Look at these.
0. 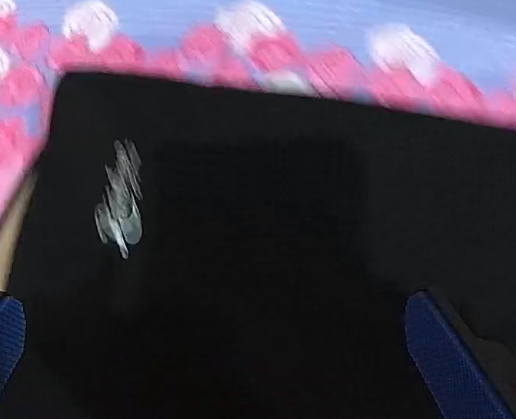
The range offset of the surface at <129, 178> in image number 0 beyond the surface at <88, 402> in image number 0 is 3.9 cm.
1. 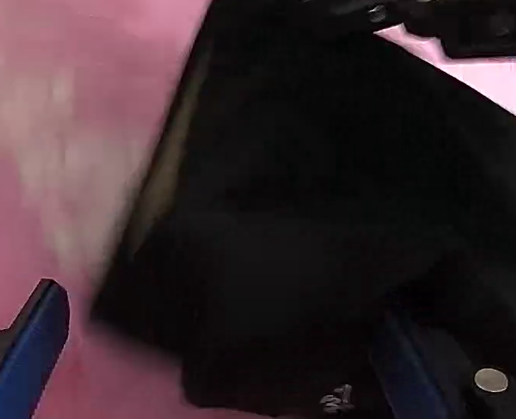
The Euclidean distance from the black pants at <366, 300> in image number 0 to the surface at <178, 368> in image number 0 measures 8.0 cm.
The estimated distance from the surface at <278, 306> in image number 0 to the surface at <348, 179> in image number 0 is 6.5 cm.
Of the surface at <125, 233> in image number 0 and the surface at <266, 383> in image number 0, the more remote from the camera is the surface at <125, 233> in image number 0.
